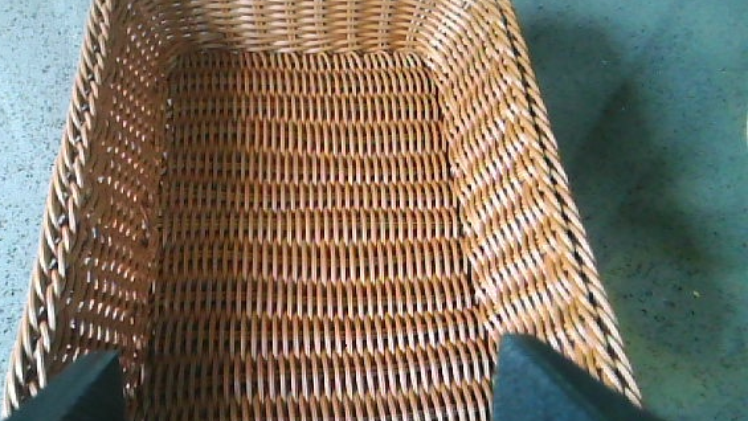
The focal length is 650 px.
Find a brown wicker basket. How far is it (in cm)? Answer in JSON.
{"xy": [307, 211], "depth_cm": 36.2}
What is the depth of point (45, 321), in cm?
26.3
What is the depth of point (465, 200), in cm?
36.7
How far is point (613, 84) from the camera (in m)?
0.45
